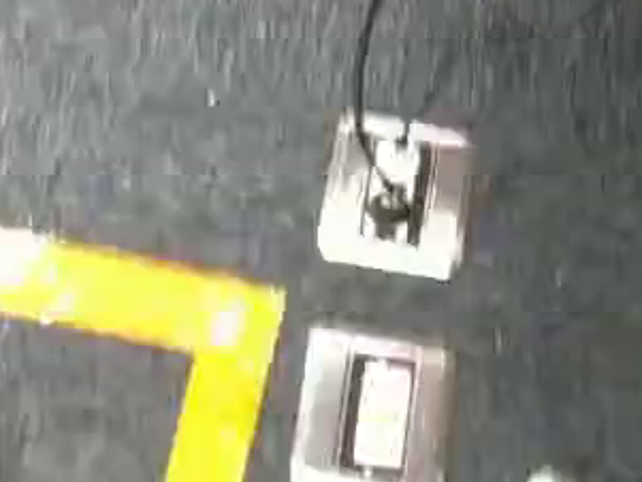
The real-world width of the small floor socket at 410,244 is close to 0.129 m.
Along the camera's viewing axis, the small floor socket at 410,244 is 0.831 m out.
